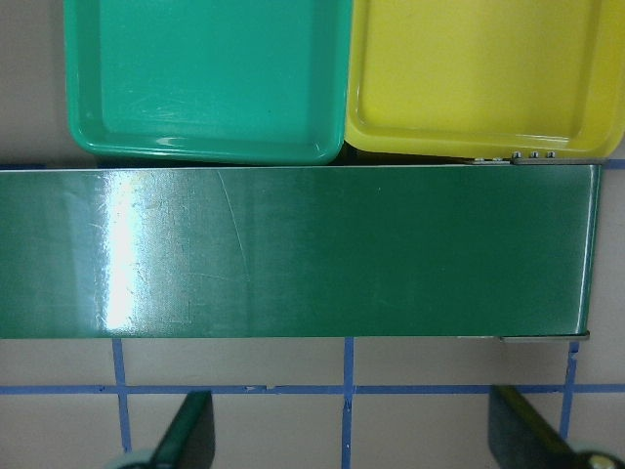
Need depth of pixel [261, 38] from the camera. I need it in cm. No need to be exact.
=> 42 centimeters
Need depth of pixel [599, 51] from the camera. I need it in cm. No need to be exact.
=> 41 centimeters
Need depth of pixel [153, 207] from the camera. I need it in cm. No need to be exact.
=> 38 centimeters
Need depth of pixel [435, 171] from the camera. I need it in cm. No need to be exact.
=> 37 centimeters
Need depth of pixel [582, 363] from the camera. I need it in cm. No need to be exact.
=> 48 centimeters
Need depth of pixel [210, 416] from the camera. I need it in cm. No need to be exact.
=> 14 centimeters
